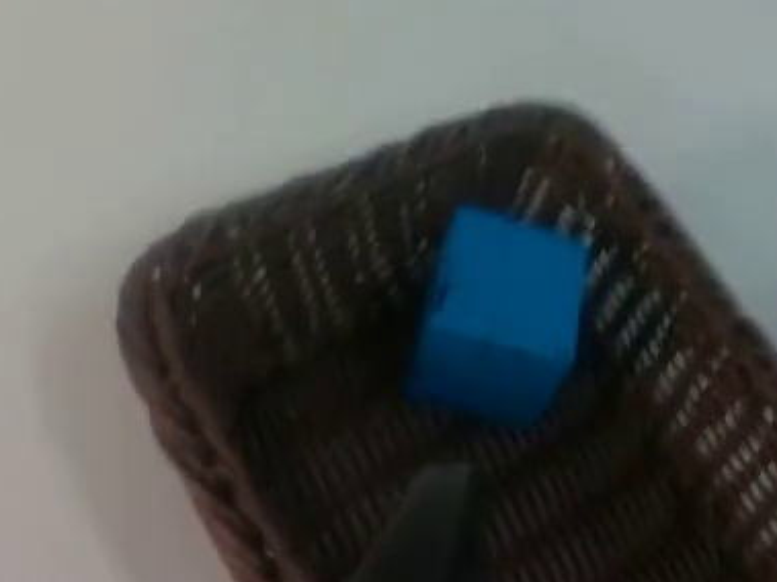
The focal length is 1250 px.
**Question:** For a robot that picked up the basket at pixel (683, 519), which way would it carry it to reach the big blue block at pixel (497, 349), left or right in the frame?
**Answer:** left

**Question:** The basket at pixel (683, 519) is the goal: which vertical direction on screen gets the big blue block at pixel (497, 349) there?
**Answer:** down

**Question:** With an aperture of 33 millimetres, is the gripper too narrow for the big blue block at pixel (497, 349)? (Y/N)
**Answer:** Y

